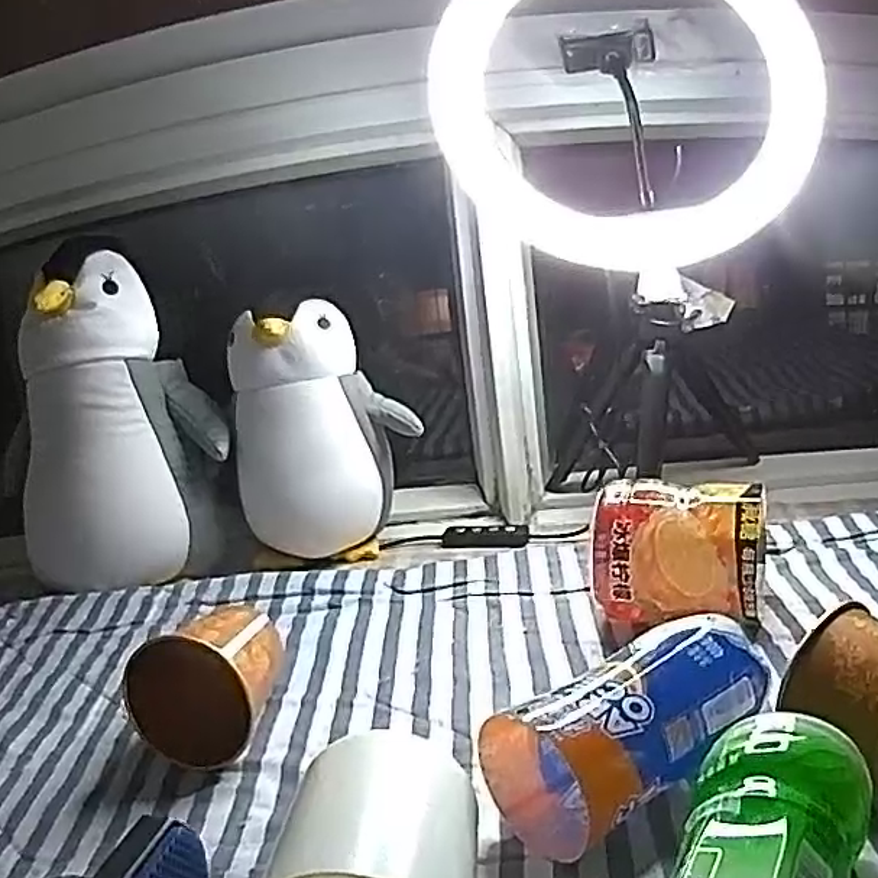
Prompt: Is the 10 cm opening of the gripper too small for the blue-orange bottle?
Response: No.

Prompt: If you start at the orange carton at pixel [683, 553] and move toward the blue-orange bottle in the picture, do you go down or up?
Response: Down.

